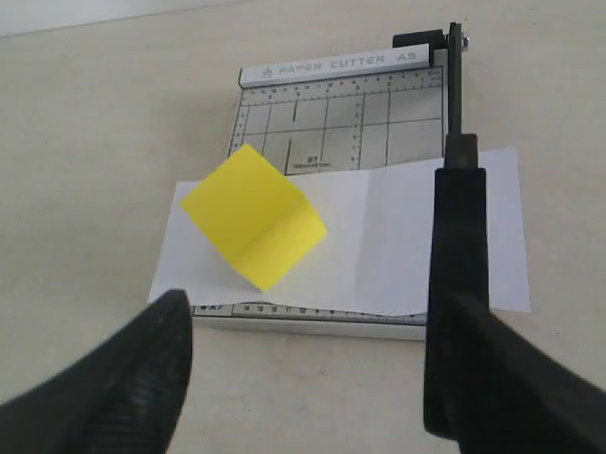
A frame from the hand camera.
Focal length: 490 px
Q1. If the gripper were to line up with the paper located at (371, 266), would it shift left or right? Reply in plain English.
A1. For alignment with the paper located at (371, 266), the direction of travel is right.

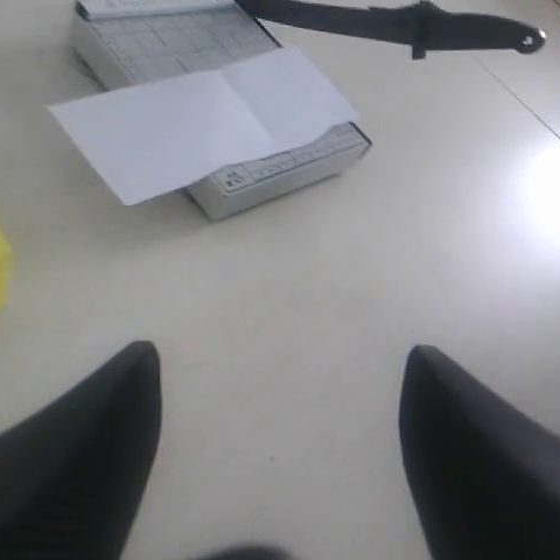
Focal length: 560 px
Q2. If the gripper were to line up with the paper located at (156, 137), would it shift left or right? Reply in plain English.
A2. For alignment with the paper located at (156, 137), the direction of travel is left.

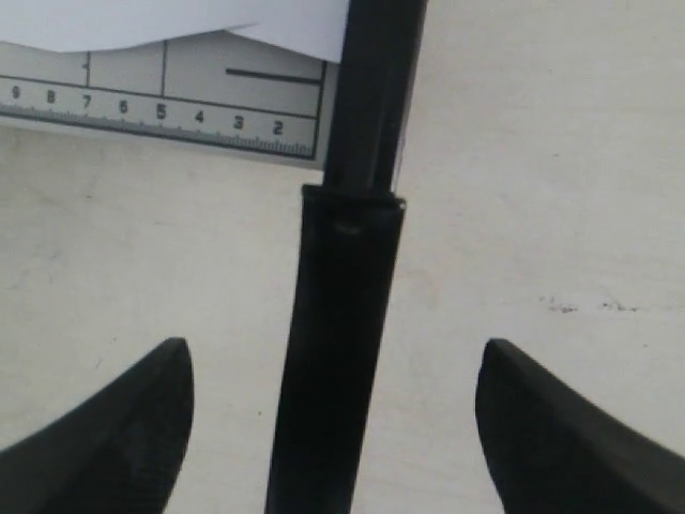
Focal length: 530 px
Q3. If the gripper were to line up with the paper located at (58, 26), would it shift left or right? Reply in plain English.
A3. For alignment with the paper located at (58, 26), the direction of travel is left.

